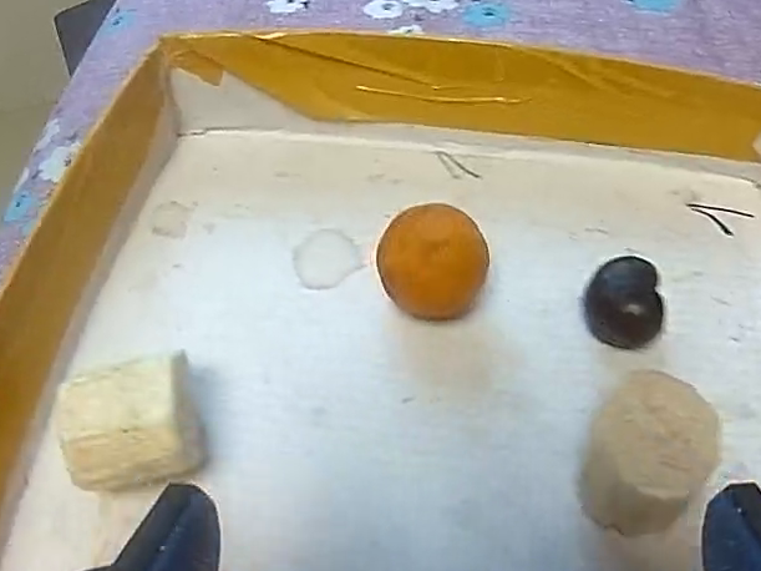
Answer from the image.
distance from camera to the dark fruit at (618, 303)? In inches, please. 8.4 in
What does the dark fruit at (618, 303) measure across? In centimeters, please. 2.3 cm
